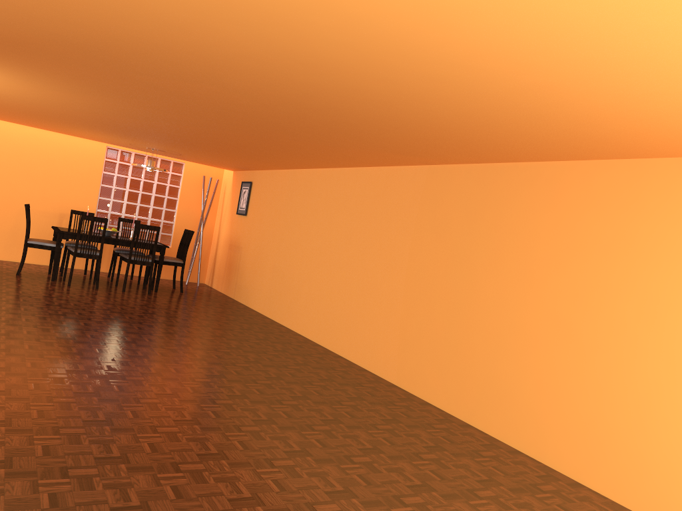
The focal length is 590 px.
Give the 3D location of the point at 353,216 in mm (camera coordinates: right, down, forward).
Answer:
(119, -358, 5421)

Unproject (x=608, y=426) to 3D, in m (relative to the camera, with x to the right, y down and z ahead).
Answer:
(1.35, 0.86, 2.99)

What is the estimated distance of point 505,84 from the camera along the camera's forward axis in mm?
2204

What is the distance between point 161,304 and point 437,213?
3405 millimetres

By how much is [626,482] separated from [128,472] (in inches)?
90.6

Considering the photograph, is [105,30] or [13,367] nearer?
[105,30]

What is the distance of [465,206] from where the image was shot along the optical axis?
13.6 feet

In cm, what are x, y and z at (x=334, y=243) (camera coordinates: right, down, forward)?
(-6, -12, 566)

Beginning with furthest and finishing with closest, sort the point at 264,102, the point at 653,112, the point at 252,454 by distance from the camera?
the point at 264,102 → the point at 252,454 → the point at 653,112

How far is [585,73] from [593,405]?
187cm

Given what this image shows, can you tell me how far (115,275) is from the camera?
316 inches

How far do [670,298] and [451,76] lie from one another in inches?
61.4

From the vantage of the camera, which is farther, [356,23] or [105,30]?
[105,30]

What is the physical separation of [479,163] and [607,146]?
1231 millimetres

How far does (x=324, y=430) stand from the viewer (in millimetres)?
3205

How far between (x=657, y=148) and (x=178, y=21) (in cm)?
218

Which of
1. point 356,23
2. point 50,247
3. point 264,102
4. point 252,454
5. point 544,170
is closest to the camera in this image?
point 356,23

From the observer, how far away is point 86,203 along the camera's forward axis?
7.98m

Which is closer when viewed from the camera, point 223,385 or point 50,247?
point 223,385

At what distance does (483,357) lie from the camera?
149 inches

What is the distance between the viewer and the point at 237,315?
6.49 metres

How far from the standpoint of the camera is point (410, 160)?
4462 mm

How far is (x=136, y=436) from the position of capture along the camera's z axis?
2662 mm
